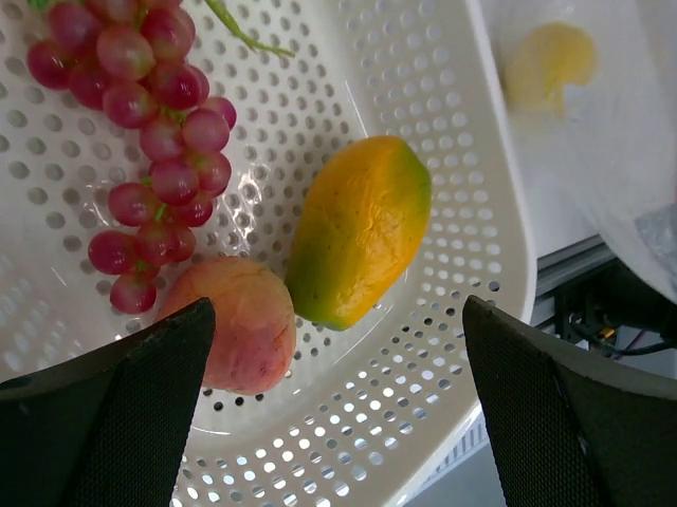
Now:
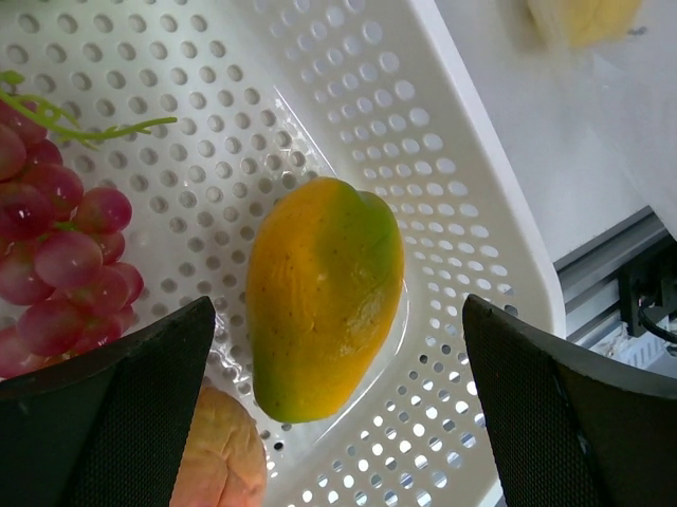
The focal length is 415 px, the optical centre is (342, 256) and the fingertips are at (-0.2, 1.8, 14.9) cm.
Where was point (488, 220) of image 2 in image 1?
[495, 205]
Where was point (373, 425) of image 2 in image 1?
[358, 377]
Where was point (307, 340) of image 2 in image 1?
[363, 237]
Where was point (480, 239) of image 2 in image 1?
[485, 221]
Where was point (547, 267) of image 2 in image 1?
[532, 256]
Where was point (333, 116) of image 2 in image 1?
[379, 98]
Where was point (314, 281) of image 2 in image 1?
[381, 192]
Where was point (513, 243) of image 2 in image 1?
[512, 227]
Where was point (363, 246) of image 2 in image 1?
[415, 182]
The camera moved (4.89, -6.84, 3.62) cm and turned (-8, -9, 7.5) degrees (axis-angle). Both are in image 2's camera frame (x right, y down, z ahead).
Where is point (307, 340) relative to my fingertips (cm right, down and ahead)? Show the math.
Same point in image 1: (363, 237)
Lens distortion: small
With the camera's turn undone = (363, 237) rotated by (8, 9, -7.5) degrees = (424, 170)
Parallax in y = 170 − 340 = -170 px
Pixels from centre = 170 − 256 = -86 px
Depth = (focal length × move down − pixels from centre × move ahead) ÷ parallax = (415 × (-6.84) − (-86) × 3.62) ÷ (-170) = (-2838.6 − (-311.32)) ÷ (-170) = -2527.28 ÷ (-170) = 14.9 cm
Right of the camera = (x − centre x) × depth ÷ focal length = (307 − 342) × 14.9 ÷ 415 = -1.3 cm
Down from the camera = (y − centre y) × depth ÷ focal length = (340 − 256) × 14.9 ÷ 415 = 3.0 cm
Offset = (right, down, depth) − fingertips = (-1.3, 3.0, 14.9) − (-0.2, 1.8, 14.9) = (-1.1, 1.2, 0.0) cm
Between the fingers? yes
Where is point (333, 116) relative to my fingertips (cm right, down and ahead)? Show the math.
Same point in image 1: (379, 98)
Lens distortion: small
With the camera's turn undone = (379, 98) rotated by (8, 9, -7.5) degrees = (424, 14)
Parallax in y = 14 − 116 = -102 px
Pixels from centre = 14 − 256 = -242 px
Depth = (focal length × move down − pixels from centre × move ahead) ÷ parallax = (415 × (-6.84) − (-242) × 3.62) ÷ (-102) = (-2838.6 − (-876.04)) ÷ (-102) = -1962.56 ÷ (-102) = 19.2 cm
Right of the camera = (x − centre x) × depth ÷ focal length = (333 − 342) × 19.2 ÷ 415 = -0.4 cm
Down from the camera = (y − centre y) × depth ÷ focal length = (116 − 256) × 19.2 ÷ 415 = -6.5 cm
Offset = (right, down, depth) − fingertips = (-0.4, -6.5, 19.2) − (-0.2, 1.8, 14.9) = (-0.2, -8.3, 4.3) cm
Between the fingers? no
